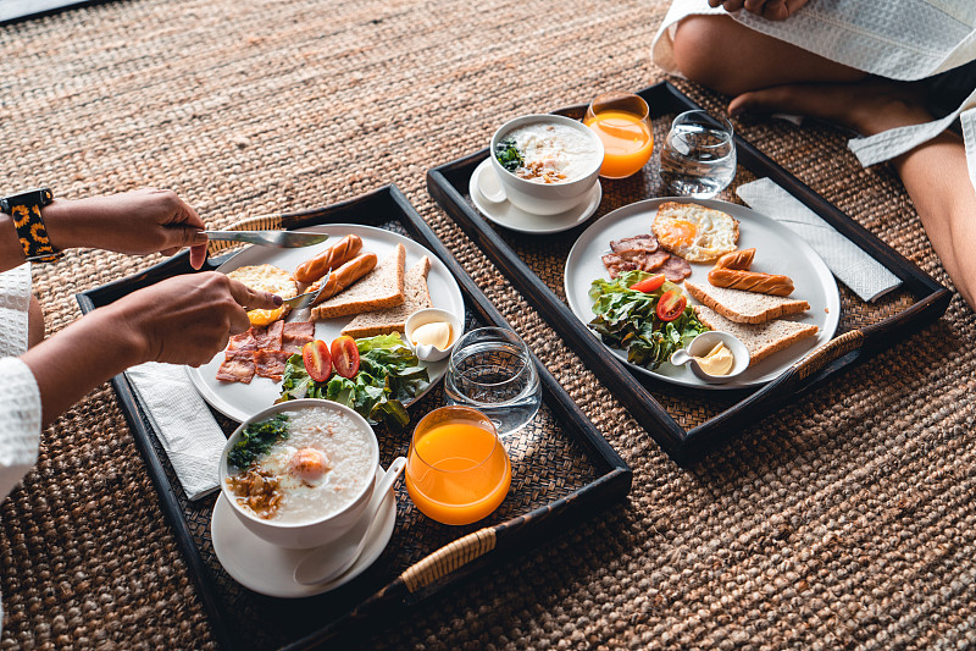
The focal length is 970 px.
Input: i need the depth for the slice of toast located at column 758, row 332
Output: approx. 95 cm
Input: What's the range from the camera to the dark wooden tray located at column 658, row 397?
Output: approx. 92 cm
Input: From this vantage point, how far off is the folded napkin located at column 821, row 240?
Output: approx. 105 cm
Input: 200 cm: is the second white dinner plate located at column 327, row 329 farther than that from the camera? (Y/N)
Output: N
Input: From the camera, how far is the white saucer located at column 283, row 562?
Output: approx. 76 cm
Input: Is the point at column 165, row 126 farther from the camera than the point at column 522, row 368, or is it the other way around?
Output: the point at column 165, row 126
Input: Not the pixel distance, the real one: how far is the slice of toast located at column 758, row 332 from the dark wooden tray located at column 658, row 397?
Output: approx. 12 cm
